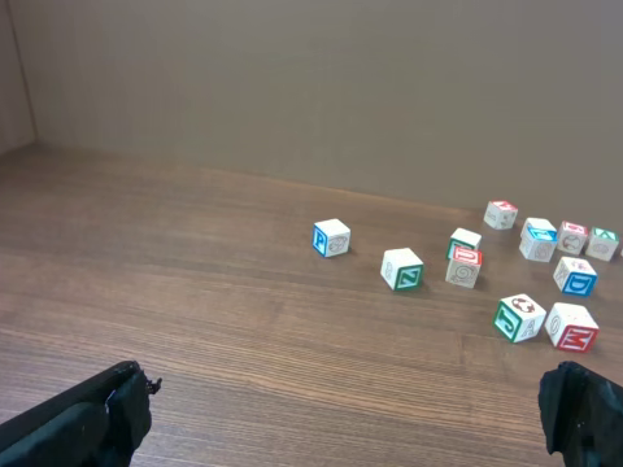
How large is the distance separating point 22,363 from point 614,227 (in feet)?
2.293

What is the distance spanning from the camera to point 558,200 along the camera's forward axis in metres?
0.567

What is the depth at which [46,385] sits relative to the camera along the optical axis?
0.299 metres

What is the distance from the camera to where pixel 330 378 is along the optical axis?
0.318 meters

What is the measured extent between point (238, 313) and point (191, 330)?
41 mm

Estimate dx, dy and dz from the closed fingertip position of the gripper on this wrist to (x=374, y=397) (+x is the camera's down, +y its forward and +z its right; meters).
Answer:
(0.086, 0.210, 0.038)

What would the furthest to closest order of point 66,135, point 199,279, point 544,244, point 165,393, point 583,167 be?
point 66,135, point 583,167, point 544,244, point 199,279, point 165,393

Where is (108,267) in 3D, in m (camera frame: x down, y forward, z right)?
(0.033, 0.416, -0.190)

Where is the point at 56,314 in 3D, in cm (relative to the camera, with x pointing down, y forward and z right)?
(6.5, 35.8, -20.4)

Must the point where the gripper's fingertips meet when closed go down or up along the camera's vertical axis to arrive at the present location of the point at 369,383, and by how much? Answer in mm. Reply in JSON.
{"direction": "down", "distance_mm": 80}

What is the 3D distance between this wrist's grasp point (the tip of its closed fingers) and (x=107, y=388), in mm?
49

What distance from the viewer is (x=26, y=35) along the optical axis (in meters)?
0.611

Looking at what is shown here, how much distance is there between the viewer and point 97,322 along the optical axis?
354 millimetres

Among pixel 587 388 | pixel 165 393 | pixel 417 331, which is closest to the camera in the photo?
pixel 587 388

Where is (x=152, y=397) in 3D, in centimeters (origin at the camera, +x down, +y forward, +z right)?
(11.1, 29.5, -10.6)

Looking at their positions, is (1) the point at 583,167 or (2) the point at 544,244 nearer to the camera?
(2) the point at 544,244

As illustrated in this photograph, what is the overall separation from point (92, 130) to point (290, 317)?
478 mm

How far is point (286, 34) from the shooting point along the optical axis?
1.776 feet

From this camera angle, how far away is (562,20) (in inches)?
18.29

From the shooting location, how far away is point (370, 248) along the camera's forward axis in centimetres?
48.7

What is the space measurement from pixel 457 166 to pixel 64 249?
18.94 inches

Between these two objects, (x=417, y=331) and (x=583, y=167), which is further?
(x=583, y=167)

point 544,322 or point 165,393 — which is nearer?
point 165,393

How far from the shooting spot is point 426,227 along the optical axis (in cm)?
54.0

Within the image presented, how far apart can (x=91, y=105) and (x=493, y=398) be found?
25.52 inches

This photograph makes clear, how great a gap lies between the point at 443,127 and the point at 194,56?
0.348 metres

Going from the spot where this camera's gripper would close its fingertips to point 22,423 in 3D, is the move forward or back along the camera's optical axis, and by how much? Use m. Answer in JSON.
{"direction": "back", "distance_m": 0.025}
